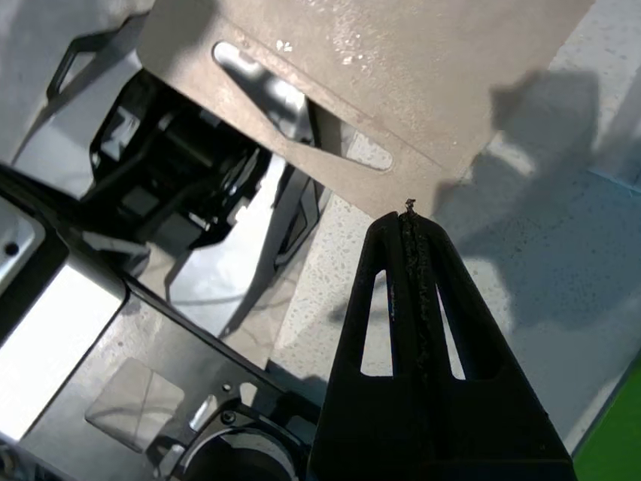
- So how far is pixel (x=530, y=365) from pixel (x=485, y=33) in meters?
= 0.260
- the camera and pixel (x=530, y=365) less than 0.7 meters apart? Write 1 for yes and 0 for no.
= 1
- Pixel (x=246, y=270) nearer to the lens than pixel (x=53, y=442)? Write 1 for yes and 0 for no.
= 0
- Tell me the distance from the viewpoint to pixel (x=265, y=408). Give it in meters.
= 0.405
- distance camera pixel (x=112, y=324)
Give it in meters.
= 0.401
- Pixel (x=164, y=463) — depth in meters?
= 0.410
- Distance of pixel (x=485, y=33) from the lens in meters?
= 0.310
- Please determine how far apart pixel (x=265, y=408) and pixel (x=53, y=442) are. Give it in meters.
= 0.175
